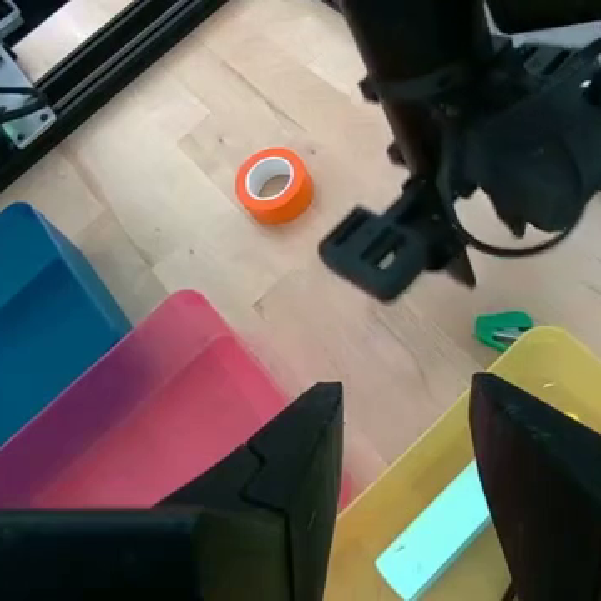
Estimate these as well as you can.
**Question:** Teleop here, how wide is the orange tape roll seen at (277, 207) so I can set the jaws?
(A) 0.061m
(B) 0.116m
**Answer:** A

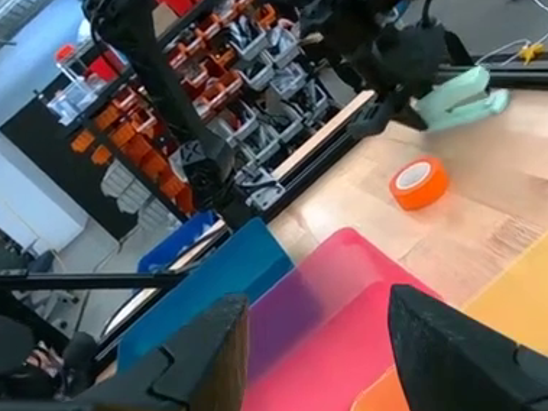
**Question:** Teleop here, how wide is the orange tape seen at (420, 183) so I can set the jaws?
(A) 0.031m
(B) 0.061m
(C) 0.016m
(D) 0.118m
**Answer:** B

